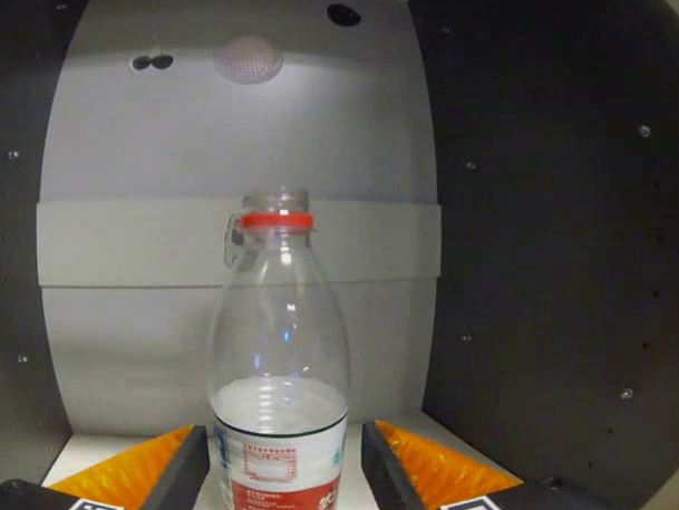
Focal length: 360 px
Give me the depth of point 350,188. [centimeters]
approximately 29.2 cm

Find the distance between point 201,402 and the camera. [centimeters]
approximately 26.3 cm

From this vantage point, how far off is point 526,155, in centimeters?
approximately 22.0 cm

